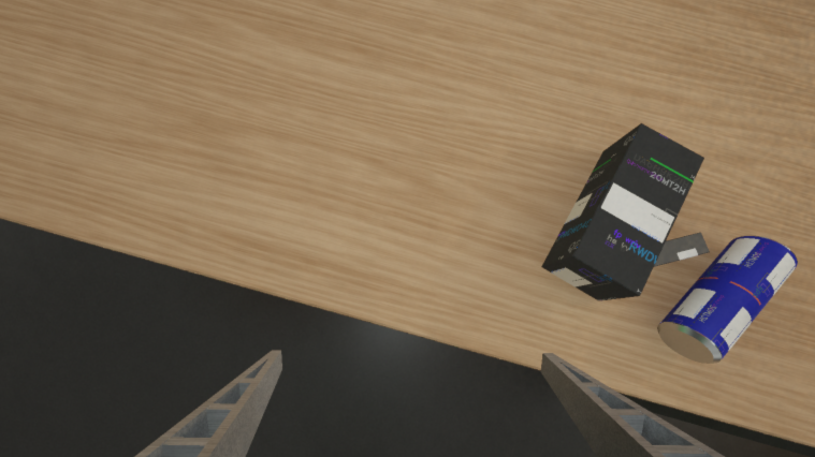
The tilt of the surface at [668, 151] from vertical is 90 degrees.
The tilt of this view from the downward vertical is 17 degrees.
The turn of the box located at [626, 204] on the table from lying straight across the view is 59 degrees.
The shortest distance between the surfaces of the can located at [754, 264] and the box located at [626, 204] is 52 millimeters.
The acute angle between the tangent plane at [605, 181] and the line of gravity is 1 degree.
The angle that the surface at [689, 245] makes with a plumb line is 90 degrees.
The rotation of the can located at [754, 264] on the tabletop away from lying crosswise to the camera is 45 degrees.
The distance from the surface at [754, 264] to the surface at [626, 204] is 136 millimeters.
